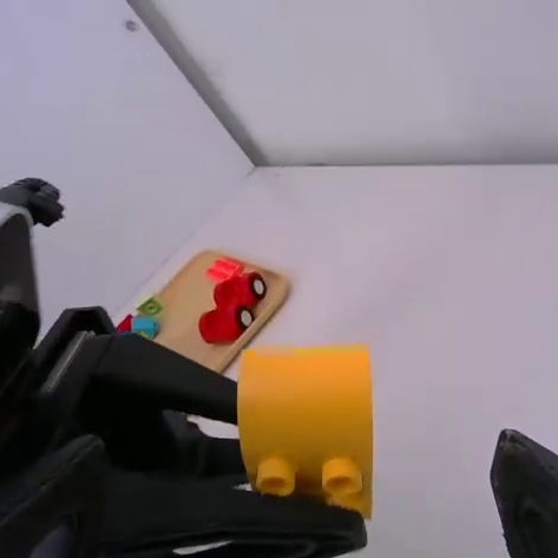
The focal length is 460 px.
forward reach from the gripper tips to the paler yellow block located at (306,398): 17 mm
